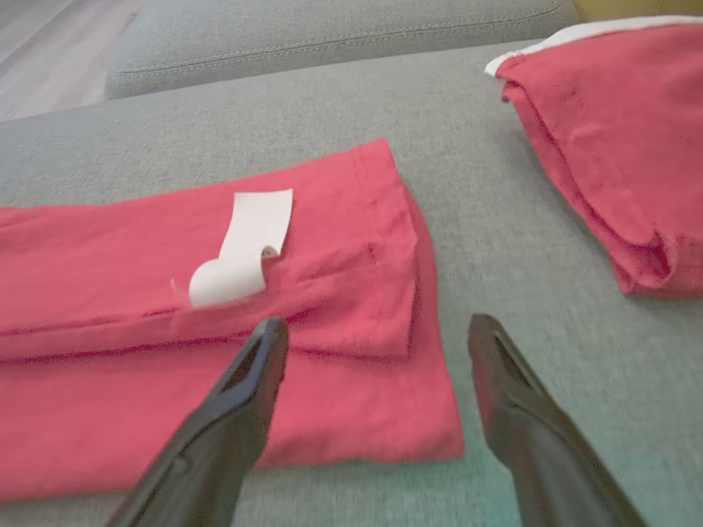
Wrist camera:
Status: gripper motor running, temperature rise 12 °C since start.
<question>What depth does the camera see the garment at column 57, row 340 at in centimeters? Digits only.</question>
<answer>15.6</answer>
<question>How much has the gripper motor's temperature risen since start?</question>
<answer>By 12 °C</answer>
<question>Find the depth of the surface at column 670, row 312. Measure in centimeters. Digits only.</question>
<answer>15.2</answer>
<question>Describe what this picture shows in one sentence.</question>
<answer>Two dark gripper fingers reach over a folded red cloth item with a curled white strip on it, lying on a grey upholstered surface beside another folded red cloth item with a white edge.</answer>
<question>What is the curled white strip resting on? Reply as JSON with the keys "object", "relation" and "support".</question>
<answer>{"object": "curled white strip", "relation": "on", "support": "folded red cloth"}</answer>
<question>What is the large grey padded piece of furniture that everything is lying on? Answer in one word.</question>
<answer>Sofa</answer>
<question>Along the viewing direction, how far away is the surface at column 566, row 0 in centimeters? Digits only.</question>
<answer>48.8</answer>
